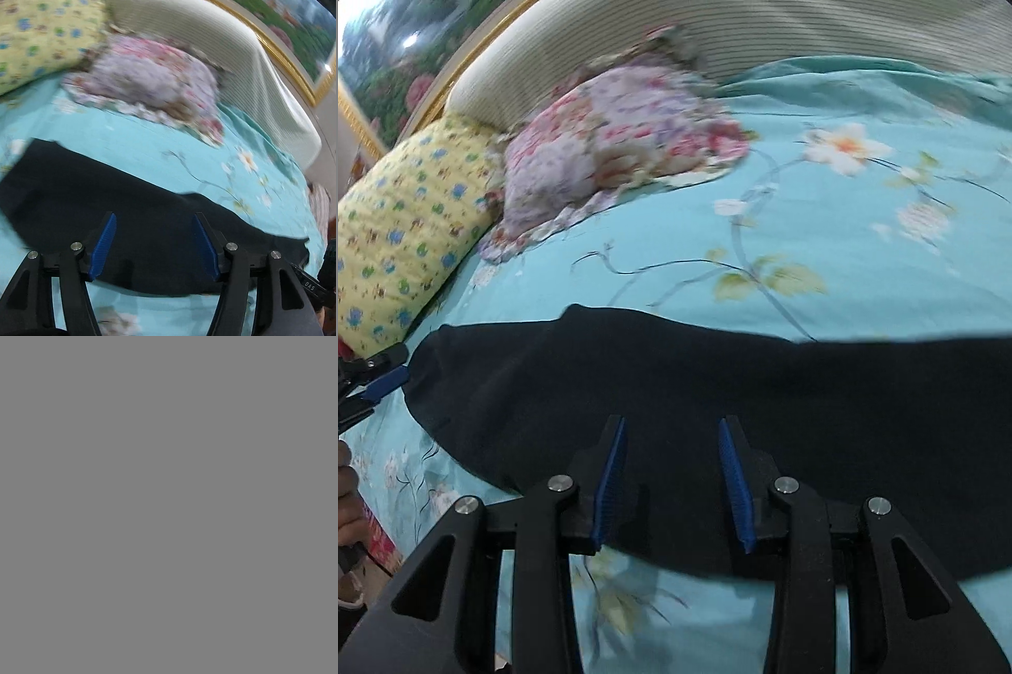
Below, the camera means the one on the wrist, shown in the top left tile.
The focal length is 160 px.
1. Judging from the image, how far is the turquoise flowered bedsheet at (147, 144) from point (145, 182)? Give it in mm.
111
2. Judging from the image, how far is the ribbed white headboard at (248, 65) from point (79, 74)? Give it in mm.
531
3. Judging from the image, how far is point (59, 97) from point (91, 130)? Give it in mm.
120
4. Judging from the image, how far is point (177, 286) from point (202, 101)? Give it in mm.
438
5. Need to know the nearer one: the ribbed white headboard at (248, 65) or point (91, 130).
point (91, 130)
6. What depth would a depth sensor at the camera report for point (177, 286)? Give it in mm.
168
